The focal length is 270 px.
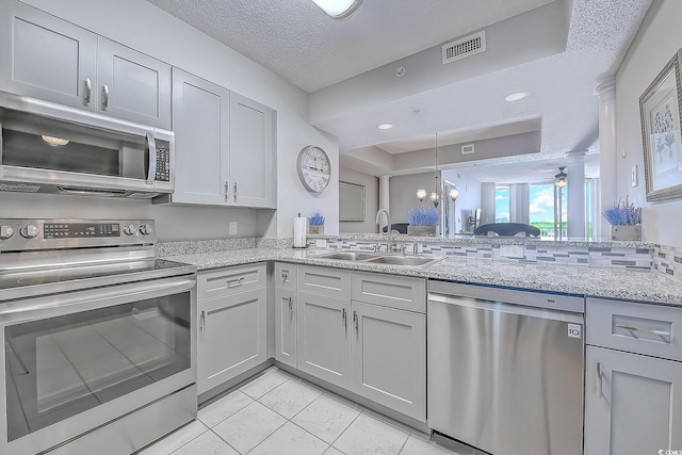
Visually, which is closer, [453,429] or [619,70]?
[453,429]

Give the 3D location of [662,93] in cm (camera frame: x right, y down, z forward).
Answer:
(142, -59, 121)

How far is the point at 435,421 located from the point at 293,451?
30.0 inches

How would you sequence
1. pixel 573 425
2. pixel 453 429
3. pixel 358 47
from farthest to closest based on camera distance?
pixel 358 47, pixel 453 429, pixel 573 425

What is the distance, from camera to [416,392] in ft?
5.01

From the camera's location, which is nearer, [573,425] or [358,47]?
[573,425]

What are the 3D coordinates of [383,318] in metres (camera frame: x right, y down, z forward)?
(0.25, 0.54, 1.64)

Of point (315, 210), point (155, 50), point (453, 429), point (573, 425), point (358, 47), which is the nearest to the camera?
point (573, 425)

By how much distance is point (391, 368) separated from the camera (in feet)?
5.30

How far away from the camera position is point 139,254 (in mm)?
1861

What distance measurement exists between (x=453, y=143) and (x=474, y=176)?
95 centimetres

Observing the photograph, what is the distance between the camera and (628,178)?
179cm

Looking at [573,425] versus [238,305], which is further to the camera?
[238,305]

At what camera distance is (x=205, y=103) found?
206 cm

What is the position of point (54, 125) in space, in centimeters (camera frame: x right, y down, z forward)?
(-142, -51, 136)

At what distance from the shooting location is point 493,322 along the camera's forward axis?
130 cm

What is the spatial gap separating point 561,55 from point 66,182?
9.73ft

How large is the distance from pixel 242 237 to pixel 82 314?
4.86ft

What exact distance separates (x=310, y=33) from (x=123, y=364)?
2.45 m

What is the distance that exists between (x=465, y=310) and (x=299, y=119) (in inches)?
96.4

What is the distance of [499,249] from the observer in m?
1.85

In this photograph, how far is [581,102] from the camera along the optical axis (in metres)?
2.43

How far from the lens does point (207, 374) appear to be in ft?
5.78
